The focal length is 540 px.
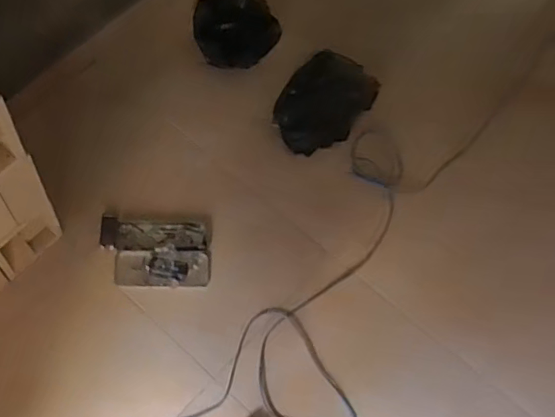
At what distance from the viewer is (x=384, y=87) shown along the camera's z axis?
6.195 feet

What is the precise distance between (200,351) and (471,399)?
31.24 inches

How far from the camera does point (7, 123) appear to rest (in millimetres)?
1008

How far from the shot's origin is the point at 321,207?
166.2cm

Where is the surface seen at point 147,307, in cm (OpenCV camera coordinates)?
(-35.3, 26.8, 139.2)

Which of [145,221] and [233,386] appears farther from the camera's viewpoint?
[145,221]

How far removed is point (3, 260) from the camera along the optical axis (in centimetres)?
126.1

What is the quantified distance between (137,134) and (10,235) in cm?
56.6

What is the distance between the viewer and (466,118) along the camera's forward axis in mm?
1860

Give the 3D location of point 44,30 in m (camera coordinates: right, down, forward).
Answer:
(-0.697, -0.528, 1.569)

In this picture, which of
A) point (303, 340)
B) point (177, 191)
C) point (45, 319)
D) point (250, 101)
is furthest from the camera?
point (250, 101)

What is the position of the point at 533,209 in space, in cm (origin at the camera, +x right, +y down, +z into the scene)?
(72.2, 2.2, 180.2)

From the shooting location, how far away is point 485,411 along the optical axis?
161.6 cm

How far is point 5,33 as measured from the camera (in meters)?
1.447

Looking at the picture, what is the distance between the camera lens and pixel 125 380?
1300mm

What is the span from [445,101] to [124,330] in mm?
1230

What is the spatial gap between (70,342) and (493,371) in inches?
47.49

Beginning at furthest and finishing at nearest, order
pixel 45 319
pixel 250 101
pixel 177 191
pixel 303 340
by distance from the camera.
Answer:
1. pixel 250 101
2. pixel 177 191
3. pixel 303 340
4. pixel 45 319

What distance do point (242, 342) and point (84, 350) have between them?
421mm

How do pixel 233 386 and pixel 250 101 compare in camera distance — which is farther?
pixel 250 101

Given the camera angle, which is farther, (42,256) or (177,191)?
(177,191)

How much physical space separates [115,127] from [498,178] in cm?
115.5

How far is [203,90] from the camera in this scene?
5.942 ft
